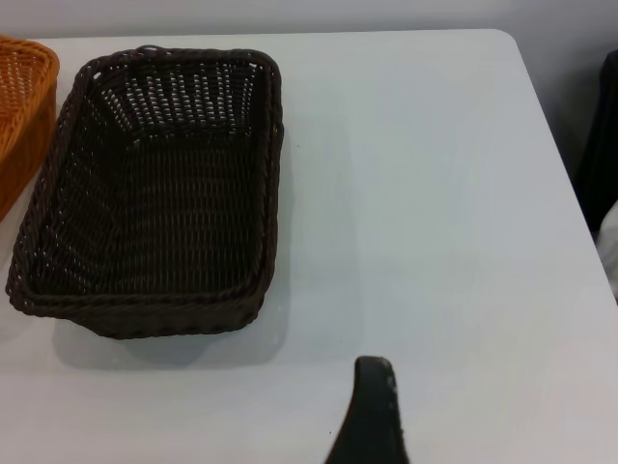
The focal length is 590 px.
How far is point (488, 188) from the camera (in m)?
0.580
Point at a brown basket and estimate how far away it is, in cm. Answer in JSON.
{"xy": [147, 239], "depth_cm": 54.9}
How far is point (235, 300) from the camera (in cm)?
43.3
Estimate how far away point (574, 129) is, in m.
0.933
